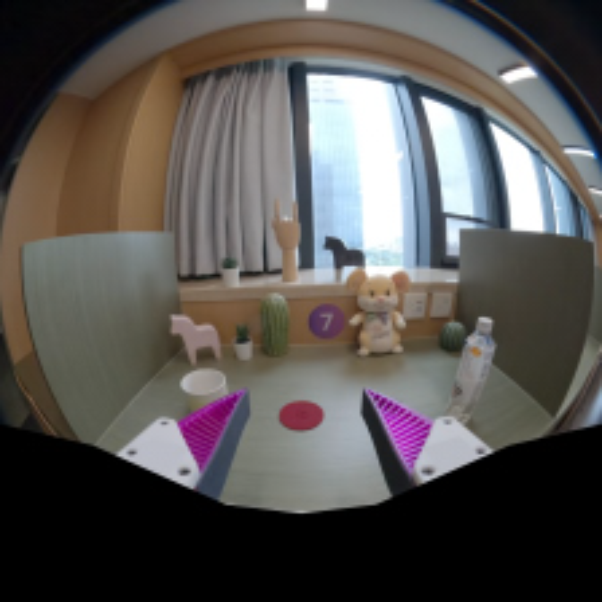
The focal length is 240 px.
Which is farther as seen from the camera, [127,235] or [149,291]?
[149,291]

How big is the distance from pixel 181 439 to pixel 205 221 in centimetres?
99.1

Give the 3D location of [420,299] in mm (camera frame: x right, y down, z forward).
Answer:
(402, -2, 725)

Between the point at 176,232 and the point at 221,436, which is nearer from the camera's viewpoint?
the point at 221,436

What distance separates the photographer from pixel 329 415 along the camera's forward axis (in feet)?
1.425

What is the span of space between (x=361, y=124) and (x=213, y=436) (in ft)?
5.320

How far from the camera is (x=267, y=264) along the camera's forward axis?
1.027 metres

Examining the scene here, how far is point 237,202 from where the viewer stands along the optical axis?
924 millimetres

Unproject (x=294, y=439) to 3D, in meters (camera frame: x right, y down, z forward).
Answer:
(-0.013, 0.251, 0.371)

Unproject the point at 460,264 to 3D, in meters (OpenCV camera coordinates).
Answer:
(0.565, -0.126, 0.688)

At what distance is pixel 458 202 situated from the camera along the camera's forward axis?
1.212m

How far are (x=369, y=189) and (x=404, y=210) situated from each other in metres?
0.263

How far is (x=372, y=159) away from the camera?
47.32 inches

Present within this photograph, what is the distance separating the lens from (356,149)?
3.865 feet

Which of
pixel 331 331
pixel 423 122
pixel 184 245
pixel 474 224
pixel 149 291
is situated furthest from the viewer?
pixel 474 224

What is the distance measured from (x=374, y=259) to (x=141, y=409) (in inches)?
53.20

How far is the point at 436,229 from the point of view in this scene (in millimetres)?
1175

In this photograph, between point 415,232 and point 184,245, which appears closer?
point 184,245

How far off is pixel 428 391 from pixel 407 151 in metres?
1.449

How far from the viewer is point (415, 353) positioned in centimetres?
66.1

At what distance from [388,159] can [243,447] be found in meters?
1.568

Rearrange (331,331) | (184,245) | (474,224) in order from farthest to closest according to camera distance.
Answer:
(474,224), (184,245), (331,331)

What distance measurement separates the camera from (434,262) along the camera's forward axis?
121.8cm
